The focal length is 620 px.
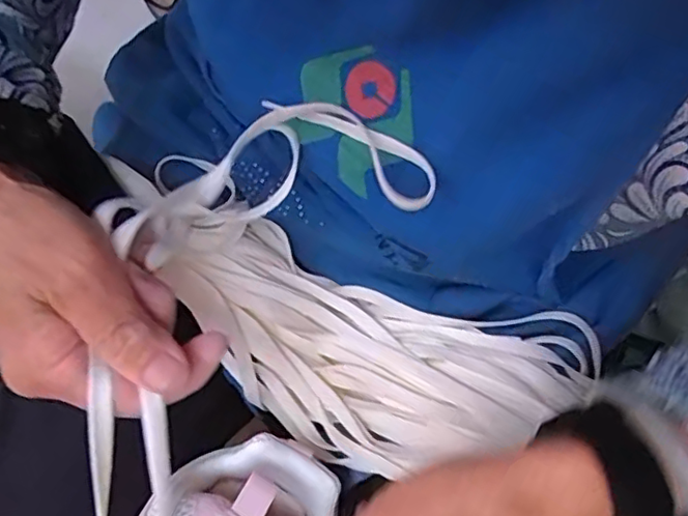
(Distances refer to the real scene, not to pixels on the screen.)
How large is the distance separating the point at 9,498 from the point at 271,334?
0.489 ft

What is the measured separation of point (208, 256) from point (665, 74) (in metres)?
0.22

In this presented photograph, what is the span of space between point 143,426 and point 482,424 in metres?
0.17

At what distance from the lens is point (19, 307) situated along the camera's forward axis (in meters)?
0.21

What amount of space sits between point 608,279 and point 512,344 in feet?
0.21

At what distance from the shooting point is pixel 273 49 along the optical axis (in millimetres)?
296

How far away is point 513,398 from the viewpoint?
0.33 m

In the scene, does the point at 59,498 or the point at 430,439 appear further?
the point at 430,439

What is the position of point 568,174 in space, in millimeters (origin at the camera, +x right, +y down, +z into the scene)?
(93, -35, 265)

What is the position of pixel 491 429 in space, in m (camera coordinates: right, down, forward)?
(0.075, 0.087, 0.319)

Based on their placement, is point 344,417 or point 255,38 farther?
point 344,417

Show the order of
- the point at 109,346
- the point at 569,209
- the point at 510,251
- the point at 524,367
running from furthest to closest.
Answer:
1. the point at 524,367
2. the point at 510,251
3. the point at 569,209
4. the point at 109,346

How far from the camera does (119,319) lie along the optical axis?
224mm

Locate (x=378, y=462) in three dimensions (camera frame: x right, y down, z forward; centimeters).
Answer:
(1.8, 11.0, 33.5)

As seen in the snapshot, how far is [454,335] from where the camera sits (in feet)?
1.13

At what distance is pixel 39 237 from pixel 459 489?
6.75 inches

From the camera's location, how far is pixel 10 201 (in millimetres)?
218

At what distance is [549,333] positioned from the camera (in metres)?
0.34

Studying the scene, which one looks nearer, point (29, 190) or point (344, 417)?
point (29, 190)

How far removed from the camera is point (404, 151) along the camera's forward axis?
282 millimetres

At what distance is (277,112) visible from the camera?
294mm

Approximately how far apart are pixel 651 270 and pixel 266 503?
24.6cm

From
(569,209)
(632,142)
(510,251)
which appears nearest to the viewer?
(632,142)
